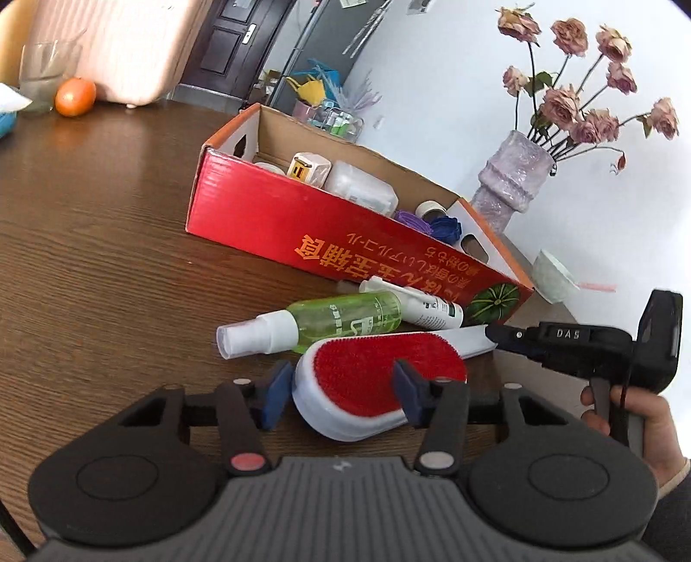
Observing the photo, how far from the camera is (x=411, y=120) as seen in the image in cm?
146.7

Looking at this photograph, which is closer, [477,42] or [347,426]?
[347,426]

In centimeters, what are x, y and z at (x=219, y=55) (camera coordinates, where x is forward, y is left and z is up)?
(335.7, 172.9, 321.0)

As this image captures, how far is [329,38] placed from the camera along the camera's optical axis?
2.268 m

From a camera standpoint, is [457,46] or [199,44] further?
[199,44]

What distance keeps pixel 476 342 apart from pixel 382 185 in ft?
0.789

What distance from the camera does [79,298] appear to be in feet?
0.458

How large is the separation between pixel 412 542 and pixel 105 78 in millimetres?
573

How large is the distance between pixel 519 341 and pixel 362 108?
2.249m

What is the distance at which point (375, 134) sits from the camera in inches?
69.94

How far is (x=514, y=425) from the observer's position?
6.9cm

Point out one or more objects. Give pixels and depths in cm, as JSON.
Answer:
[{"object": "white tube", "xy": [414, 305], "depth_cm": 25.1}, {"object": "green spray bottle", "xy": [340, 322], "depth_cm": 19.2}, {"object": "red cardboard box", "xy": [302, 225], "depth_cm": 22.7}, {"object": "red-faced lint brush", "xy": [380, 367], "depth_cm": 16.5}]

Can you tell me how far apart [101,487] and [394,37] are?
2656 mm

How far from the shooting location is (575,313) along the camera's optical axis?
0.614m

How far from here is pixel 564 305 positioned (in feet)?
2.068

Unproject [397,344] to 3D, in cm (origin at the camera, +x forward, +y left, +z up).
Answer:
(18.7, -3.1, -3.3)

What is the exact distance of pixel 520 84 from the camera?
50.8 cm

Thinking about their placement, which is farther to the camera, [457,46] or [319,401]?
[457,46]
